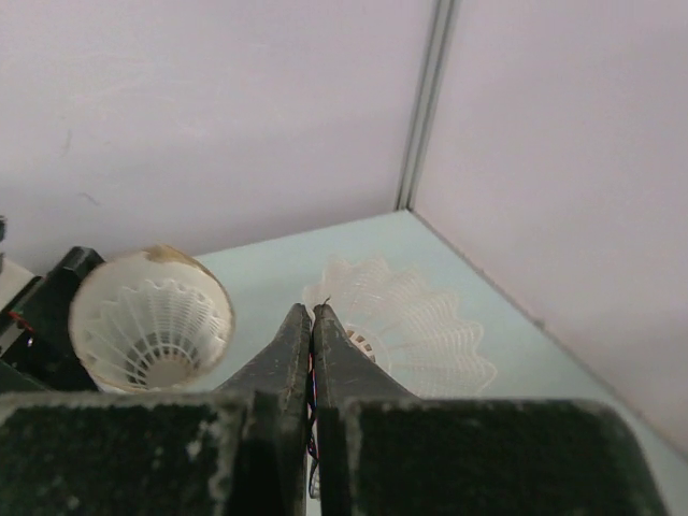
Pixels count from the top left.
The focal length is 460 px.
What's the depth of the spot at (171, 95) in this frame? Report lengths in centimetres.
approx. 66.3 centimetres

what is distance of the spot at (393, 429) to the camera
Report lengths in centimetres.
approx. 3.3 centimetres

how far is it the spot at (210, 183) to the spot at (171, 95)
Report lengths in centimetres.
approx. 16.2 centimetres

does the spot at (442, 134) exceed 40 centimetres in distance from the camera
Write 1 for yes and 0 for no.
1

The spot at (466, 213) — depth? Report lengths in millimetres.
approx. 864 millimetres

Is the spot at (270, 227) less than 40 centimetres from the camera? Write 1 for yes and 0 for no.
0

